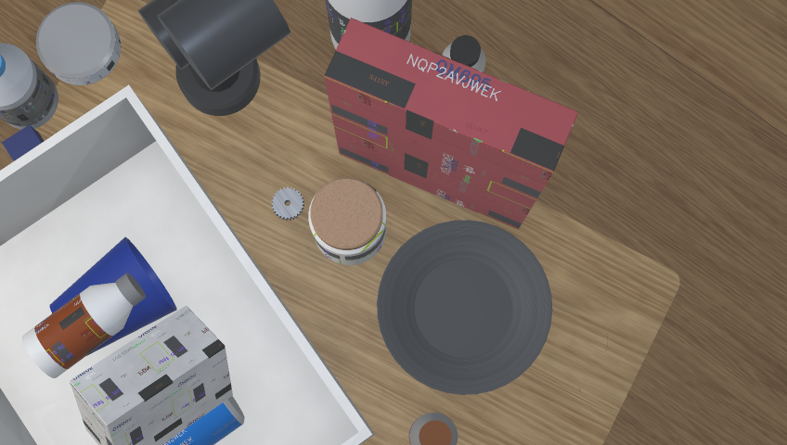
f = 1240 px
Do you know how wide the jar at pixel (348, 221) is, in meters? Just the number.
0.07
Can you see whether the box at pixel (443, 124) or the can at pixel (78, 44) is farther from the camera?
can
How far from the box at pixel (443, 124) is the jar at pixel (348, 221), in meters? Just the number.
0.22
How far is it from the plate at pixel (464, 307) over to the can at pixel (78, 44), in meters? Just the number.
0.50
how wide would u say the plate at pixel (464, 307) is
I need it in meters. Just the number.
0.18
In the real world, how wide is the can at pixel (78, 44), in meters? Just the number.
0.09
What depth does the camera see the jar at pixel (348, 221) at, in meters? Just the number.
1.21
